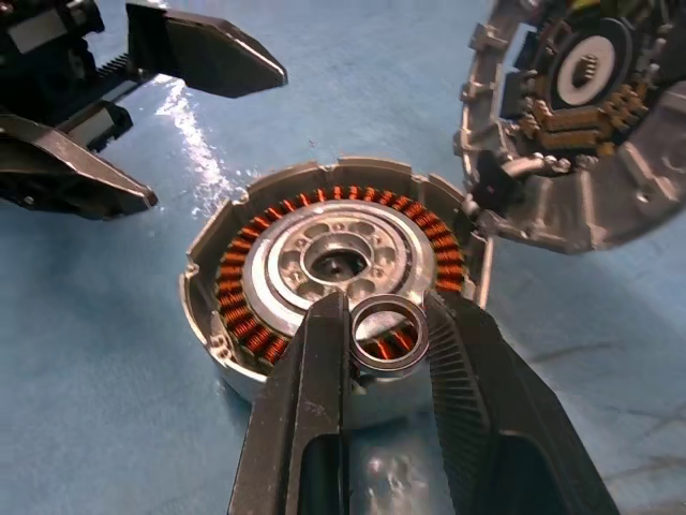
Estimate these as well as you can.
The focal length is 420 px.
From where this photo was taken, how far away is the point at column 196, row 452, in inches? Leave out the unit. 5.0
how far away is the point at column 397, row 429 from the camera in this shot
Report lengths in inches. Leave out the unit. 4.9
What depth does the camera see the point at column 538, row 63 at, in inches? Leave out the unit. 4.7
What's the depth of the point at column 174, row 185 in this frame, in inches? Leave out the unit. 8.5
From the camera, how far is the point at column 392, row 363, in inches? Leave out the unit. 3.7
